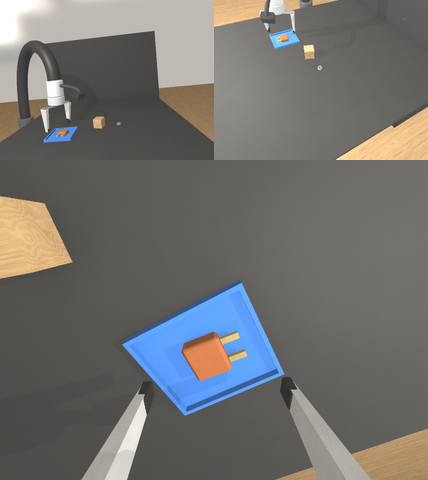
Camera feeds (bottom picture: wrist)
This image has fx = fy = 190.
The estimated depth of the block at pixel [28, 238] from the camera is 0.118 m.
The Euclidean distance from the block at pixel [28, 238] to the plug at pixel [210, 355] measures 0.149 m.
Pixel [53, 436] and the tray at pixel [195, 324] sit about 0.235 m from each other.
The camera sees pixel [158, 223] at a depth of 0.144 m.
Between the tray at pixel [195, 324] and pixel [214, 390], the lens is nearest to the tray at pixel [195, 324].
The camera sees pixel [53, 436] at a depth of 0.238 m.
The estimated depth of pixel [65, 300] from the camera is 0.166 m.
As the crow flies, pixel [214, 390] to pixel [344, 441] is 0.215 m.
